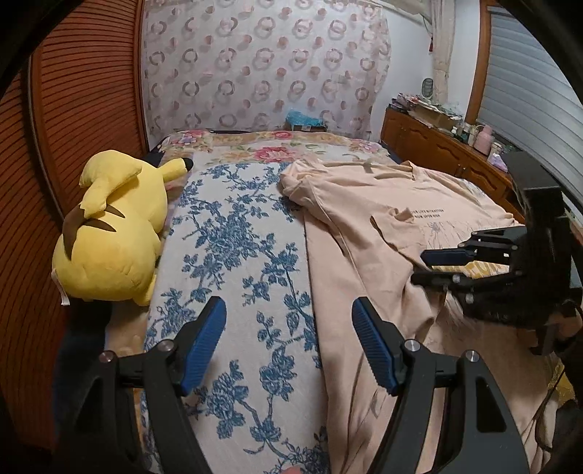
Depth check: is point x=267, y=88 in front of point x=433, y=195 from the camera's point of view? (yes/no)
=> No
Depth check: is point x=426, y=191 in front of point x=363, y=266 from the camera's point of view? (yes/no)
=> No
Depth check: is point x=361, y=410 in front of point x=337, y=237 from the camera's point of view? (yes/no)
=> Yes
